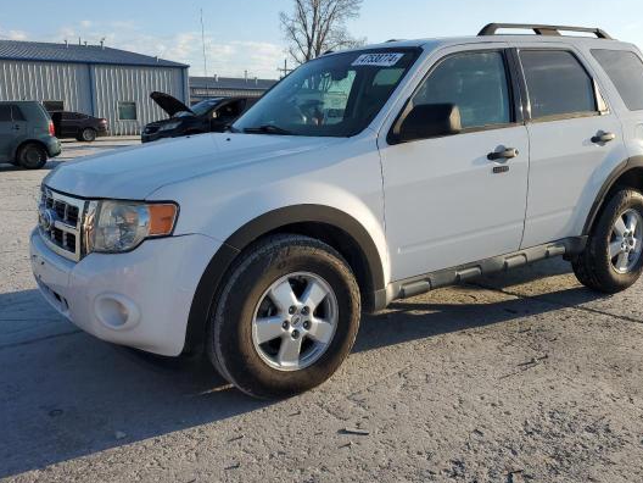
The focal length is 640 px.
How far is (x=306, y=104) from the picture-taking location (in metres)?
4.27

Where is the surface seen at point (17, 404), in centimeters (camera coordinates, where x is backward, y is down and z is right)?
(-337, 84, -158)

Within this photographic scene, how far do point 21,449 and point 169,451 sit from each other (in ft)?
2.21

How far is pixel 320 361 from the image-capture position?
3430 mm

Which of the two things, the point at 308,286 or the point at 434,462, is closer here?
the point at 434,462

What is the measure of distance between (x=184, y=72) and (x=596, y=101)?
35.6m

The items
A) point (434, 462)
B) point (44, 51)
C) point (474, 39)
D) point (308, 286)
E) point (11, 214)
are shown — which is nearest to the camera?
point (434, 462)

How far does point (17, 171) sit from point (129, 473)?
1500 cm

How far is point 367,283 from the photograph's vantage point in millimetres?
3617

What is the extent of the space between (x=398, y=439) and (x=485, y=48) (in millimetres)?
2578

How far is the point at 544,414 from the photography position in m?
3.17

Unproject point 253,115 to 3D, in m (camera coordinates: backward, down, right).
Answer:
(-4.65, -0.91, -0.49)

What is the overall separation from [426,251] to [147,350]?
1682mm

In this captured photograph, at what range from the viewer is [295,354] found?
3355 mm

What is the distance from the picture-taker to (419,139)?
3.66 metres

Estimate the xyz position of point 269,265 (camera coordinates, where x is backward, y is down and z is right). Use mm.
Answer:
(-3157, 116, -253)

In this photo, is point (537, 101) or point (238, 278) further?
point (537, 101)

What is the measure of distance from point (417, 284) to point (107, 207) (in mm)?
1790

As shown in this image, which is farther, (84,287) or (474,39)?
(474,39)

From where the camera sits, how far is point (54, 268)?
3.32m

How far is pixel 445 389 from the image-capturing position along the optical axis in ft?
11.4

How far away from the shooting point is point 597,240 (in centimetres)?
477

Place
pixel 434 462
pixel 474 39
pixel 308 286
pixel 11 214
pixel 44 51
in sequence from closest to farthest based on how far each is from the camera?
pixel 434 462 → pixel 308 286 → pixel 474 39 → pixel 11 214 → pixel 44 51
